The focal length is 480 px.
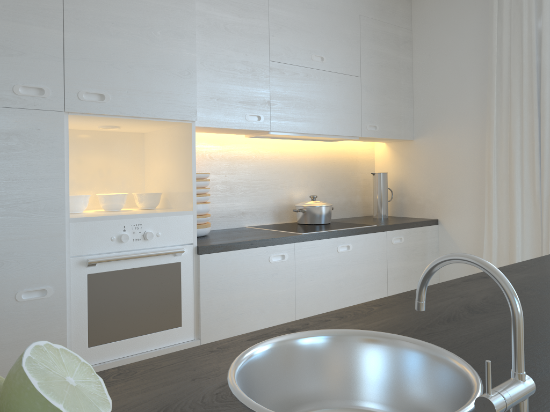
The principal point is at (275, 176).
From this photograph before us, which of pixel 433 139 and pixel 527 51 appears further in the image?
pixel 433 139

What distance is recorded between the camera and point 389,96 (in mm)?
3492

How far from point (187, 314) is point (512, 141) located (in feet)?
7.32

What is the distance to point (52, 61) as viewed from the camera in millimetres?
1875

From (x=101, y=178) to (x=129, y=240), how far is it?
2.06 feet

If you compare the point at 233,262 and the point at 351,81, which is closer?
the point at 233,262

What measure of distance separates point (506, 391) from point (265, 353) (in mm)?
464

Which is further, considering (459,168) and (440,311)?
(459,168)

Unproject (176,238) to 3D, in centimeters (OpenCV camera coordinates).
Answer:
(-46, 29, 222)

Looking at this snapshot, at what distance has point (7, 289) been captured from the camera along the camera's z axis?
1.77 m

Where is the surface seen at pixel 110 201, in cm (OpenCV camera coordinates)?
(-79, 12, 228)

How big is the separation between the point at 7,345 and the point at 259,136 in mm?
1802

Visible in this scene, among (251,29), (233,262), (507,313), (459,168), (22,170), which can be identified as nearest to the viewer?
(507,313)

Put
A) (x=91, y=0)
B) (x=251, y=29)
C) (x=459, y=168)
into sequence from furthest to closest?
1. (x=459, y=168)
2. (x=251, y=29)
3. (x=91, y=0)

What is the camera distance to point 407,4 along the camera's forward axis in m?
3.65

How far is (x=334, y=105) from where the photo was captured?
314cm

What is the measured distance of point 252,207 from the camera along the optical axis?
3.19 m

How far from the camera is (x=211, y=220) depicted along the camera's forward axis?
299 centimetres

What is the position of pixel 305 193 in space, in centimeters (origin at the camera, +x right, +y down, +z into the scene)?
(23, 13, 349)

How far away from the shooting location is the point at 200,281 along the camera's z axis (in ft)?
7.45

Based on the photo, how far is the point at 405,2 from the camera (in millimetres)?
3628

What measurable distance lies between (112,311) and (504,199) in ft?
7.99

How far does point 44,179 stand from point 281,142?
1790mm
